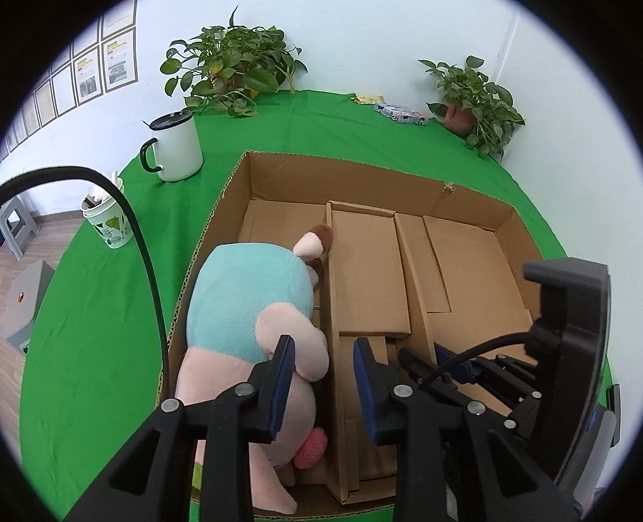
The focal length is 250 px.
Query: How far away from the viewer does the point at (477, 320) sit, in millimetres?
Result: approx. 269 millimetres
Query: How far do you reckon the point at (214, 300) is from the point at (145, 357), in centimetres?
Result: approx. 13.9 centimetres
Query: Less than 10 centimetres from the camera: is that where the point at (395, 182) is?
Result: no
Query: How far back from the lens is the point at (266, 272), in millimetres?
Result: approx. 150 millimetres
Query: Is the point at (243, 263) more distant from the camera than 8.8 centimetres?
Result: yes
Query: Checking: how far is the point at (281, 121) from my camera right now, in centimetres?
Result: approx. 53.7 centimetres
